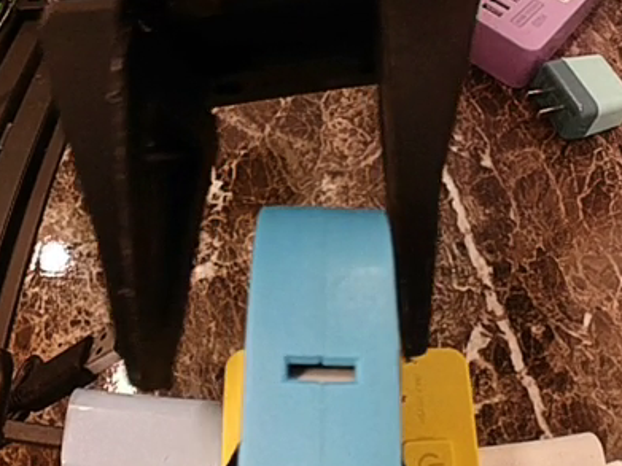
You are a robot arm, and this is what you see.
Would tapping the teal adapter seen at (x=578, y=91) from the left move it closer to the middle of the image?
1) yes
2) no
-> 2)
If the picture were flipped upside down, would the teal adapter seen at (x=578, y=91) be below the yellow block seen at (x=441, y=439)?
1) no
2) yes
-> 2)
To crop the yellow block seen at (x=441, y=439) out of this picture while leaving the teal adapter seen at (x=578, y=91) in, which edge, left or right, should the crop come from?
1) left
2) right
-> 1)
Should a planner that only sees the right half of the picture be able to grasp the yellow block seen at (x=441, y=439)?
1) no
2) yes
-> 2)
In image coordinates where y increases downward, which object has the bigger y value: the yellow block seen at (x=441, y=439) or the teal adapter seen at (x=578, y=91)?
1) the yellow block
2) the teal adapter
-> 1)
